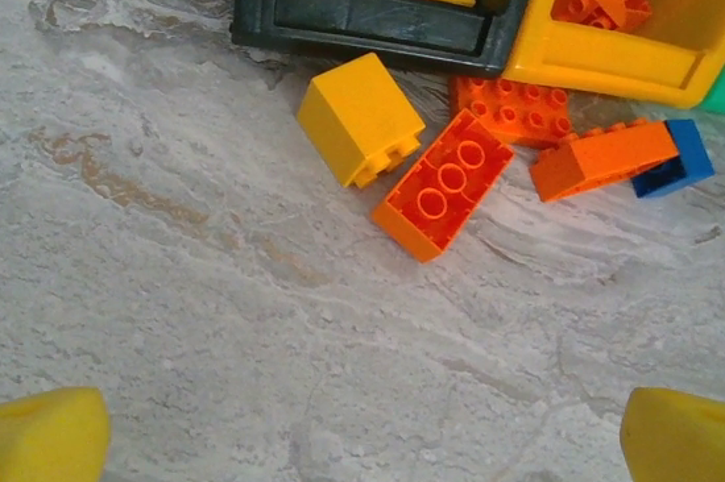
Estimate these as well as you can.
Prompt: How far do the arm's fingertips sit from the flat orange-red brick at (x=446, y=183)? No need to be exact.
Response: 143mm

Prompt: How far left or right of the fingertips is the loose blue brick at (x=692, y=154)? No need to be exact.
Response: 163mm to the right

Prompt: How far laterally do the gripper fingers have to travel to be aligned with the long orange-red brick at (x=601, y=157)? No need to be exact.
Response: 108mm to the right

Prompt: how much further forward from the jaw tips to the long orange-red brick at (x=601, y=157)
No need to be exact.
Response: 157mm

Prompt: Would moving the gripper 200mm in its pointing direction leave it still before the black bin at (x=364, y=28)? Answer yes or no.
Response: no

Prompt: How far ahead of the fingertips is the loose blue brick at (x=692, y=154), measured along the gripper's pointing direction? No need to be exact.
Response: 178mm

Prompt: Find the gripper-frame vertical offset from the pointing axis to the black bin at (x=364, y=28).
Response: 53mm up

